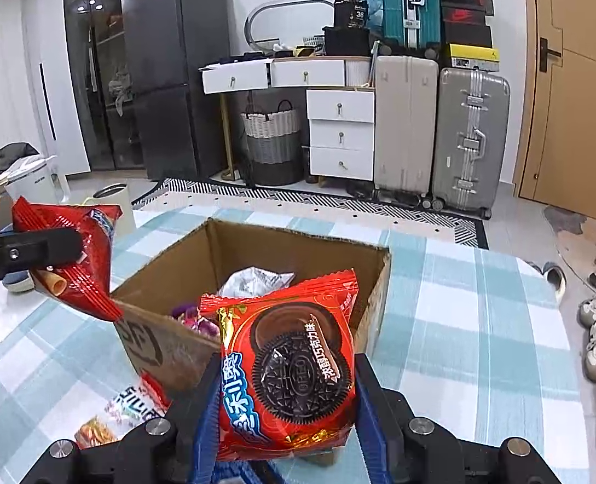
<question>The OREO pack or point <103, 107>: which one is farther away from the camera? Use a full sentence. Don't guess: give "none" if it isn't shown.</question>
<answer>Depth comparison of the OREO pack and point <103, 107>: the farther is point <103, 107>.</answer>
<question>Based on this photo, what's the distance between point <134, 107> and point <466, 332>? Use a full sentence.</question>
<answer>A string stretched from point <134, 107> to point <466, 332> would measure 3078 millimetres.</answer>
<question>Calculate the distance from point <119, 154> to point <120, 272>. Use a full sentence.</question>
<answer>A string stretched from point <119, 154> to point <120, 272> would measure 3161 millimetres.</answer>
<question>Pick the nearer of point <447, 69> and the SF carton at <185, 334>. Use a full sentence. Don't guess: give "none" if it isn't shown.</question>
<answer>Comparing point <447, 69> with the SF carton at <185, 334>, the nearer to the camera is the SF carton at <185, 334>.</answer>
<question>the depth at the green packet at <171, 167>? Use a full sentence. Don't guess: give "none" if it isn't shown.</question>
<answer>none</answer>
